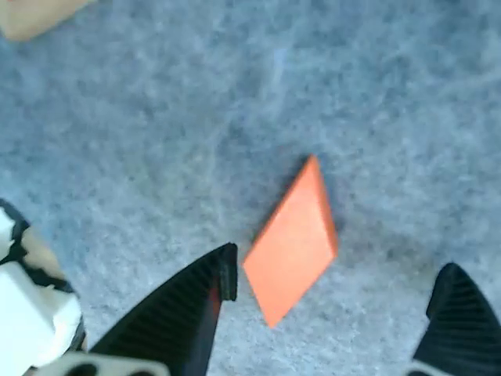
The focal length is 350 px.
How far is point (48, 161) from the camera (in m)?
0.145
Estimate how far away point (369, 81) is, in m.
0.098
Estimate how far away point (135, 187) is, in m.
0.140
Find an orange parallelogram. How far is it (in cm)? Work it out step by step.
Pixel: (293, 243)
Endpoints: (265, 224), (328, 265)
Size in the image = √((328 - 265)² + (265 - 224)²) = 75 px
Real size ≈ 2.5 cm
Depth = focal length × real size / size in the image = 350 × 2.5 / 75 = 11.7 cm
